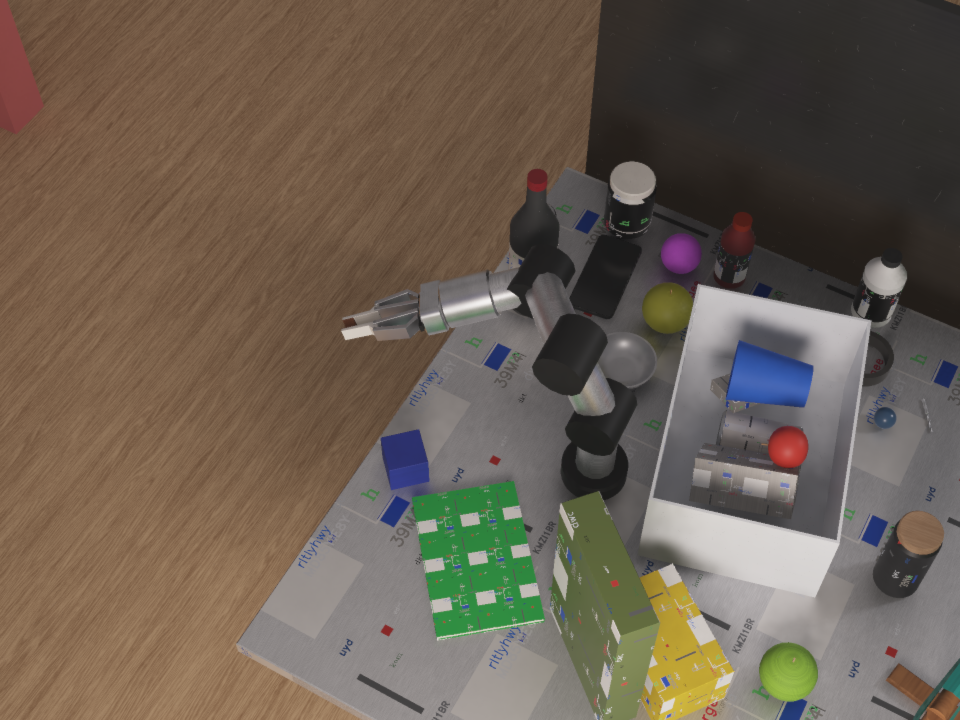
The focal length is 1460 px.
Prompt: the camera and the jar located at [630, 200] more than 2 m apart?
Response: Yep.

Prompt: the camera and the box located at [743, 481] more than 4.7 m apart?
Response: Nope.

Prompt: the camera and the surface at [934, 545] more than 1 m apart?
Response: Yep.

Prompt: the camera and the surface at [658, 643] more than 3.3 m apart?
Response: Nope.

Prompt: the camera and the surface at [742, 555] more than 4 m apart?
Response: Nope.

